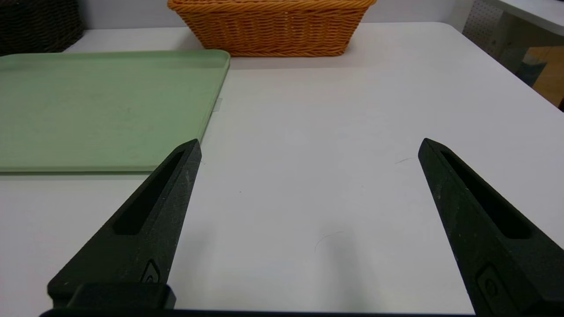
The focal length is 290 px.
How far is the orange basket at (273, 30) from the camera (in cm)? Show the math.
Real size: about 24.4 cm
Opposite edges: (189, 28), (356, 28)
Size in the image = 356 - 189 = 167 px
Depth = focal length * real size / size in the image = 290 * 24.4 / 167 = 42.4 cm
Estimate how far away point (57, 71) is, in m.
0.43
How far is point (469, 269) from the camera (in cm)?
8.1
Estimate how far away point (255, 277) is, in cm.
18.8
